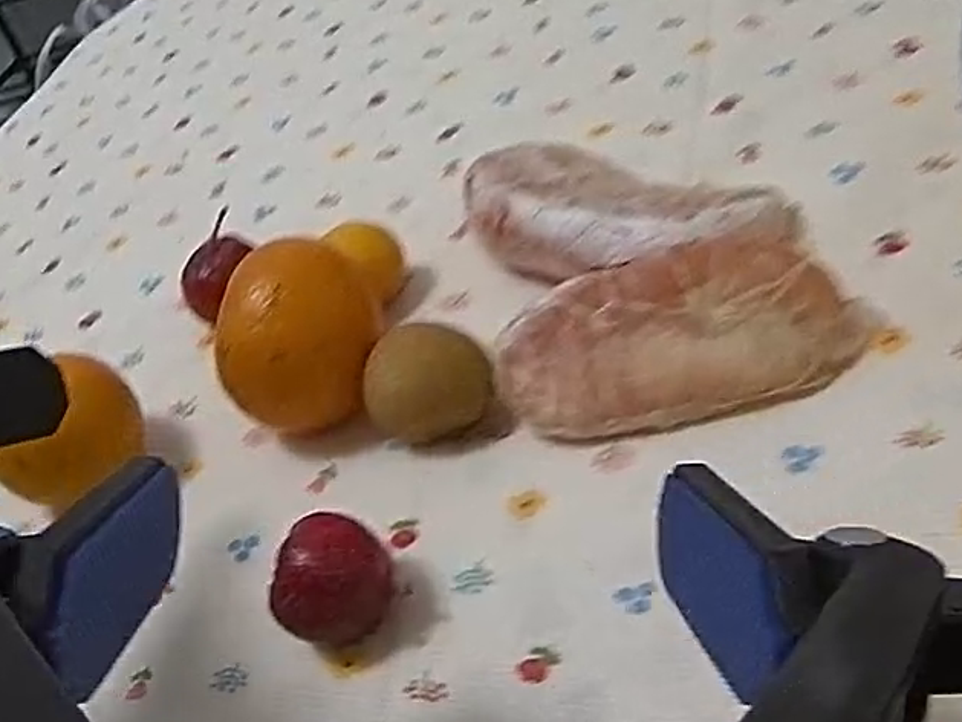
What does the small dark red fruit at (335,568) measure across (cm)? Roughly 2 centimetres.
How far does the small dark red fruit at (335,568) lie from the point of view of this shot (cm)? It's 20 centimetres away.
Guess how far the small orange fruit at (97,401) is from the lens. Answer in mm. It's about 255 millimetres away.
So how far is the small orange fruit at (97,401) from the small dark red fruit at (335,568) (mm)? 84 millimetres
